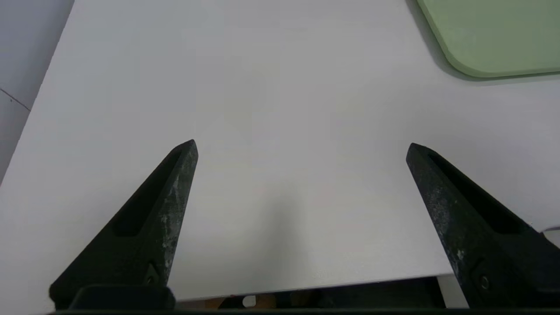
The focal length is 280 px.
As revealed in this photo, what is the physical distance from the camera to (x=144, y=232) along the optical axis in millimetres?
73

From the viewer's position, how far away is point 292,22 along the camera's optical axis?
1.071ft

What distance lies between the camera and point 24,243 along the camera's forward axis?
21.5cm

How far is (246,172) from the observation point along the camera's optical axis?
238 millimetres

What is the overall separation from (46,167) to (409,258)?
0.309 meters

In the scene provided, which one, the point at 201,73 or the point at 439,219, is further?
the point at 201,73

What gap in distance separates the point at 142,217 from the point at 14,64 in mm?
326

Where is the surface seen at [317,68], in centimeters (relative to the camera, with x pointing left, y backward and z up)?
(-3.9, -29.2, 9.5)

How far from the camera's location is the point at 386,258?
0.665 feet

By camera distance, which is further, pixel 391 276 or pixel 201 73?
pixel 201 73

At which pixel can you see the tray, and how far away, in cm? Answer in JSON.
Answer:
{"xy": [495, 40], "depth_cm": 29.9}

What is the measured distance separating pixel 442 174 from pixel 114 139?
264mm

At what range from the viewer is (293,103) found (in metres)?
0.271

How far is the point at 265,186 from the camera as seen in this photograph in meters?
0.232

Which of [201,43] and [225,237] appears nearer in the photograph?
[225,237]

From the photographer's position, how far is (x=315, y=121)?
0.261m

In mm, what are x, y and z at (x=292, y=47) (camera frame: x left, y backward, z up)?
(-15, -307, 121)

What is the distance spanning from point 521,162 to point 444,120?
6.9cm
